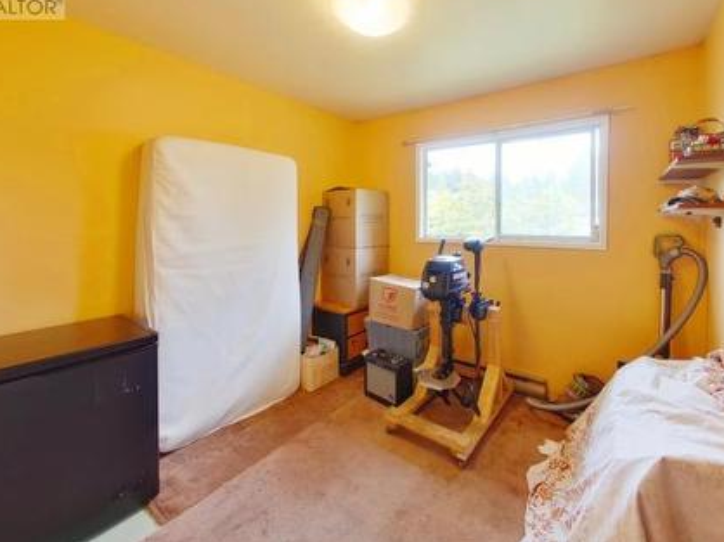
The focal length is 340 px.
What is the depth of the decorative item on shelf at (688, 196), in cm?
155.1
